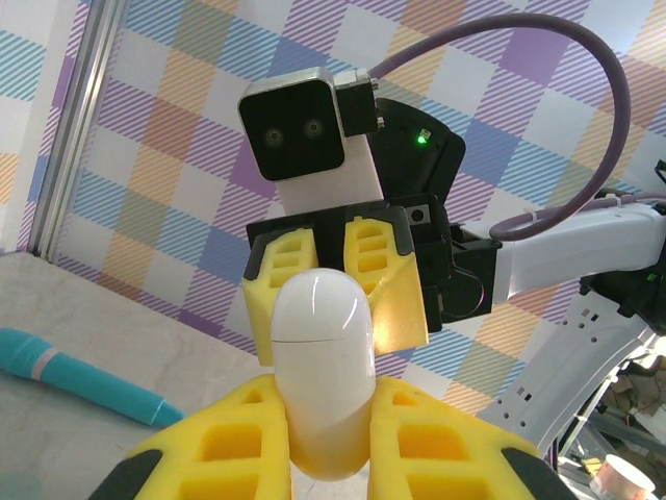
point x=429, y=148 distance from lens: 25.4 cm.
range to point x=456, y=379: 76.4 cm.
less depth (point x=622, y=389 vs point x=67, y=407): Point x=67, y=407.
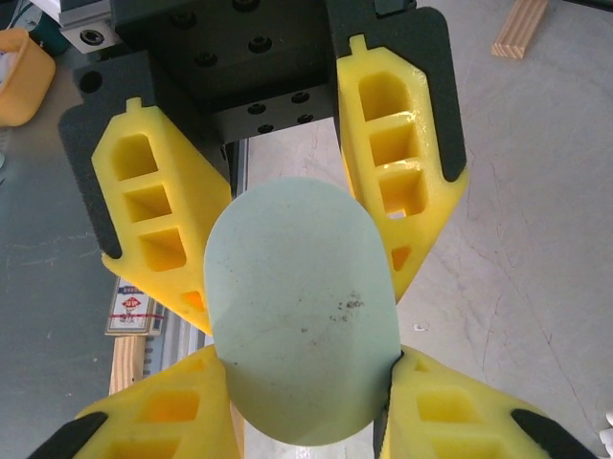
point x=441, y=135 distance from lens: 8.5 cm.
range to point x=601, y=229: 28.8 cm.
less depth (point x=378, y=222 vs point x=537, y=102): Point x=378, y=222.
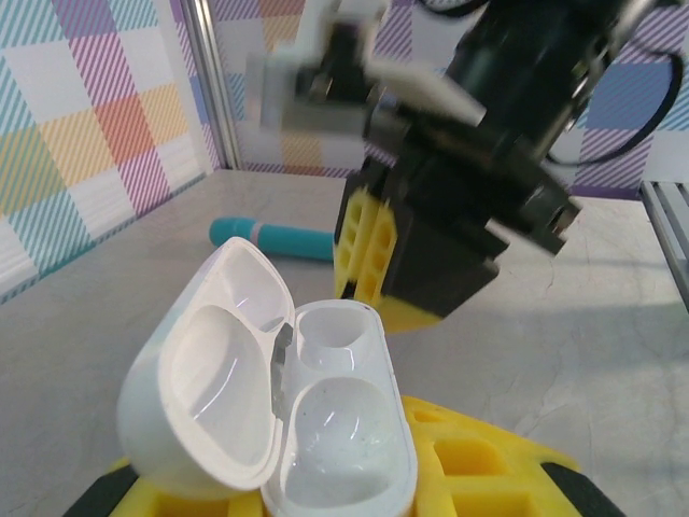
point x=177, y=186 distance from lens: 77.6 cm.
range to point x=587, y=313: 39.5 cm.
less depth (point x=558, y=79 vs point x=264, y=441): Point x=264, y=441.
